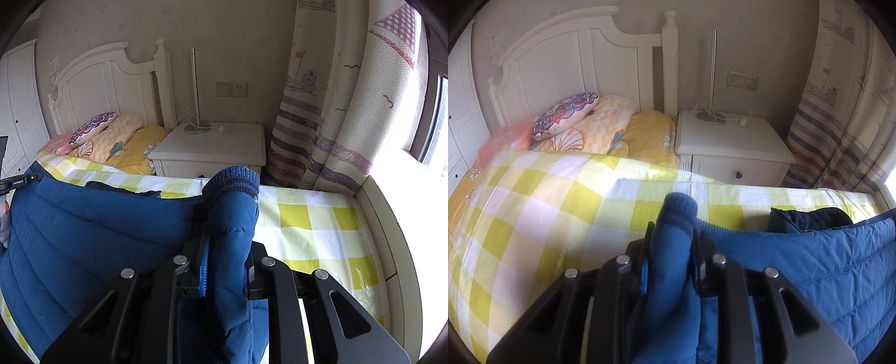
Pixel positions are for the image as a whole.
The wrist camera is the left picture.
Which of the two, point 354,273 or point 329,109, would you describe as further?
point 329,109

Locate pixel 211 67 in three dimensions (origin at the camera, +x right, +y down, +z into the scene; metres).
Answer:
(-0.078, -0.651, 0.792)

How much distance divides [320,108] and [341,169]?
1.157 feet

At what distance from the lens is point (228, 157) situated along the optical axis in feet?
2.31

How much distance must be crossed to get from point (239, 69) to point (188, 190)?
0.79 meters

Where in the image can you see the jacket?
(98,223)

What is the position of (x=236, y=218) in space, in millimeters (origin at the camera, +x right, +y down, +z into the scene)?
(6, 17, 93)

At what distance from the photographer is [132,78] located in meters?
0.82

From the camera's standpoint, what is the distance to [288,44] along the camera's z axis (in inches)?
24.87

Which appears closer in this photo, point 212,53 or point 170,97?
point 212,53

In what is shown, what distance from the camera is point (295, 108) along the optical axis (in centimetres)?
58.8

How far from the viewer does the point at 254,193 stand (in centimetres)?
10.9

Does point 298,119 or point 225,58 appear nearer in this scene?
point 298,119

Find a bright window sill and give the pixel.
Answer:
(392, 182)

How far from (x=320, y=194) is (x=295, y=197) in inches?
2.46

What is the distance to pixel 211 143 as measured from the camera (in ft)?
2.61

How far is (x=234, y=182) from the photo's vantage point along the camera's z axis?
0.11 m

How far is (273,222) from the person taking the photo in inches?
10.79

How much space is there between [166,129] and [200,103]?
0.27 m
